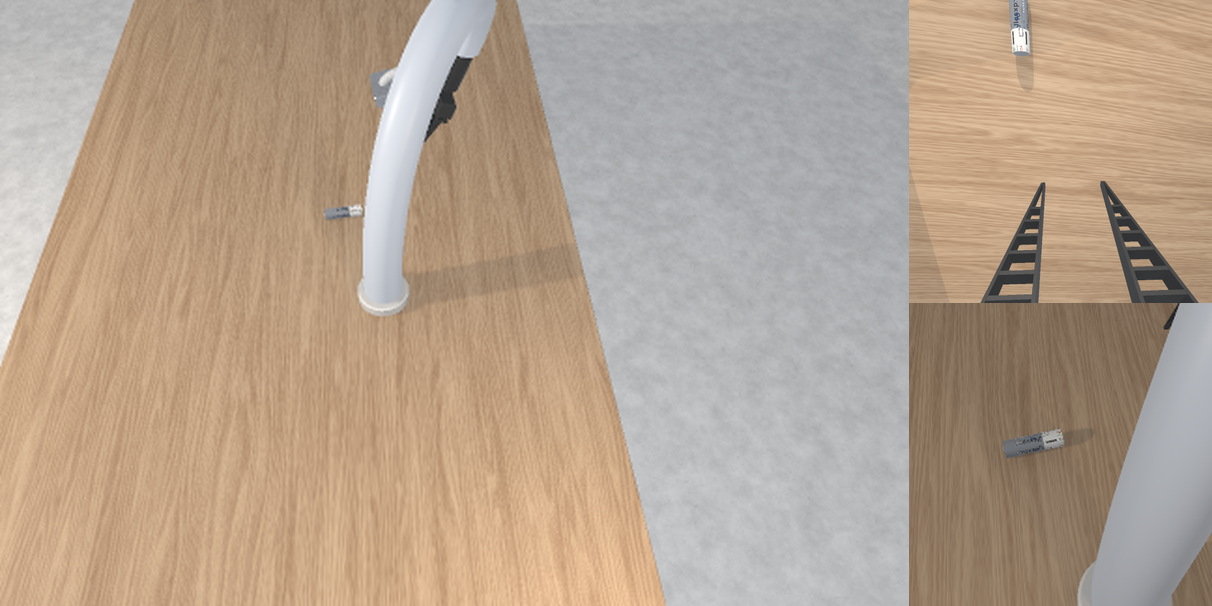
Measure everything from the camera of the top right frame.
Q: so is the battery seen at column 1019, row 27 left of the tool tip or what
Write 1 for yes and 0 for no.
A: 1
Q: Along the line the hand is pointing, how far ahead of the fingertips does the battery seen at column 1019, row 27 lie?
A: 15.0 cm forward.
